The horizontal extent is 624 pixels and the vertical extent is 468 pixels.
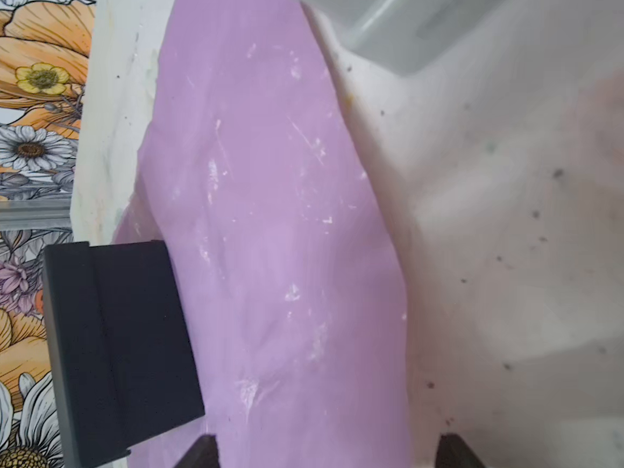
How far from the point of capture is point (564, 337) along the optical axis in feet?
0.252

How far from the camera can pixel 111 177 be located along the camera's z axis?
0.425 meters

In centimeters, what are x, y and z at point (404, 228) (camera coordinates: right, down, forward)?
(2.8, -0.1, 10.8)

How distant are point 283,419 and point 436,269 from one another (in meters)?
0.109

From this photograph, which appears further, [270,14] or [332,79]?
[270,14]

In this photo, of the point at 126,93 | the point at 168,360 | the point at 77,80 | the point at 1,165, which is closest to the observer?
the point at 168,360

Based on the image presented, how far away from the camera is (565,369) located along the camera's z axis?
0.252 ft

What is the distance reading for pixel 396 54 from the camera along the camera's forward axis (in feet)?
0.302

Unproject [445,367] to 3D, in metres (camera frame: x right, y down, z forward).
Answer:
(0.038, 0.036, 0.101)

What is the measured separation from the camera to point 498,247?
87mm

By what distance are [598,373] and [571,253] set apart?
0.079 ft

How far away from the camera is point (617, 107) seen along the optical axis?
67 mm

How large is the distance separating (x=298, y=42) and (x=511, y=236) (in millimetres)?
100

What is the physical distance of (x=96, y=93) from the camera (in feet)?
1.464

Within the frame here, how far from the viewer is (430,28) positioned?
0.280 feet

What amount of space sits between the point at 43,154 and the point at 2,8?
0.284m

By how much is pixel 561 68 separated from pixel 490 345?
0.201ft

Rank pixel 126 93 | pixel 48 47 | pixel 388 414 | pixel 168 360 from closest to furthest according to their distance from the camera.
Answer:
pixel 388 414 < pixel 168 360 < pixel 126 93 < pixel 48 47

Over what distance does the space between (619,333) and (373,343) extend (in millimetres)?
69

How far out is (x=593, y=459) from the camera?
74 mm

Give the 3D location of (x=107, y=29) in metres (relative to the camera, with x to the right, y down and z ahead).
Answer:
(-0.199, -0.186, 0.370)

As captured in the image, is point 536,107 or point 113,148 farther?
point 113,148

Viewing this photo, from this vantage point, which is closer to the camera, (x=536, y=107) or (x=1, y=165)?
(x=536, y=107)
